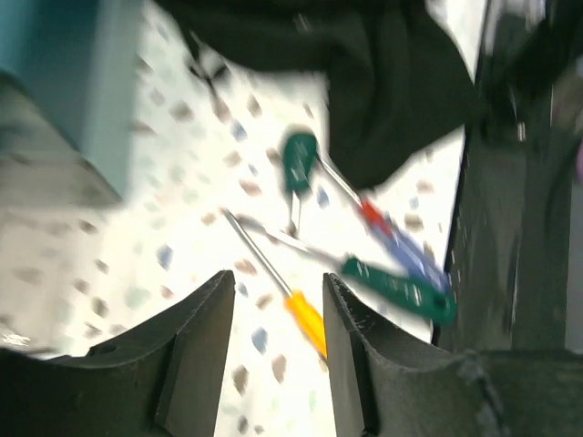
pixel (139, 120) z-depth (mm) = 328
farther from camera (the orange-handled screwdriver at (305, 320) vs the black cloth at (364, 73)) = black cloth
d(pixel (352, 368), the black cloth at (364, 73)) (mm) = 310
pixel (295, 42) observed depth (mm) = 317
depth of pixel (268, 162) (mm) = 332
